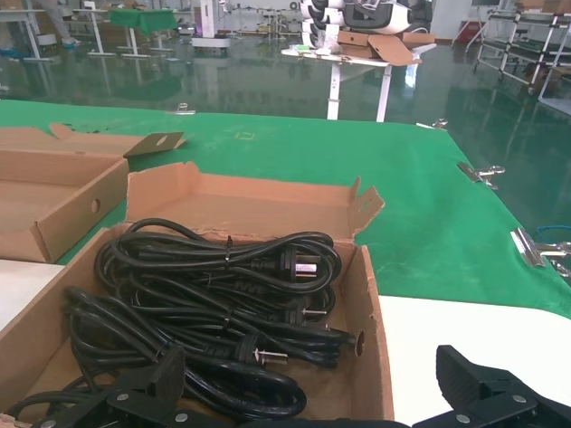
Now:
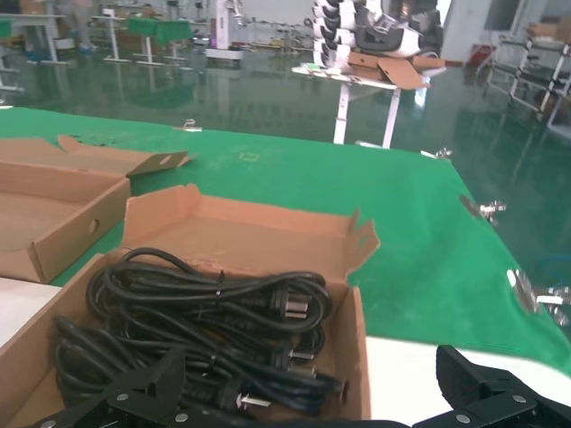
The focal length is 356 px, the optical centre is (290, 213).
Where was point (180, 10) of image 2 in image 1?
[163, 0]
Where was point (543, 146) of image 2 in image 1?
[535, 119]
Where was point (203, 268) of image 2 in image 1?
[209, 236]
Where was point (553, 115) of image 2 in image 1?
[544, 88]
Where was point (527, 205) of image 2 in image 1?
[521, 178]
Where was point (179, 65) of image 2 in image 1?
[165, 56]
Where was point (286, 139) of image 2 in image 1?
[281, 118]
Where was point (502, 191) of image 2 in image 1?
[497, 165]
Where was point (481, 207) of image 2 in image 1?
[480, 173]
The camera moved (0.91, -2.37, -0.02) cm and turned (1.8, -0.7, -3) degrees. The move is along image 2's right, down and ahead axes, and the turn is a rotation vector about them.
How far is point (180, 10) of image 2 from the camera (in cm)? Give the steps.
In image 1: (163, 0)
Lens distortion: small
With the camera's turn undone = (163, 0) rotated by (-1.8, 0.7, 3) degrees = (181, 10)
Disparity in x = 181 − 180 = 1 px, too small to triangulate
Depth by eye ≈ 478.6 cm
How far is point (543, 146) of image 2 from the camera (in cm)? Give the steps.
In image 1: (535, 119)
Lens distortion: small
With the camera's turn undone = (535, 119) rotated by (-1.8, 0.7, 3) degrees = (544, 143)
Disparity in y = 143 − 146 = -3 px, too small to triangulate
Depth by eye ≈ 319.3 cm
